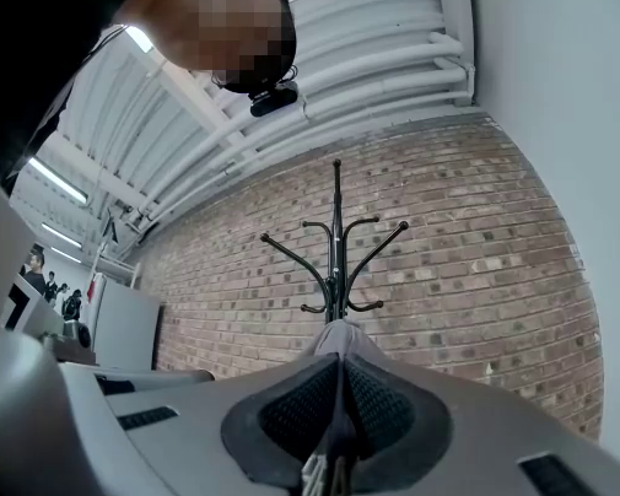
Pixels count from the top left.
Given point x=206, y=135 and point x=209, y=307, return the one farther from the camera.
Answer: point x=206, y=135
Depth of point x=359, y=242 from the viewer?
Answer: 788 mm
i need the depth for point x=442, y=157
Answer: 776 mm
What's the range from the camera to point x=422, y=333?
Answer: 510 mm
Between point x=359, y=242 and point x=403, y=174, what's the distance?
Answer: 442 mm
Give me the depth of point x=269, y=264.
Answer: 987 mm
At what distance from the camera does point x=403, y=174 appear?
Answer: 840 mm
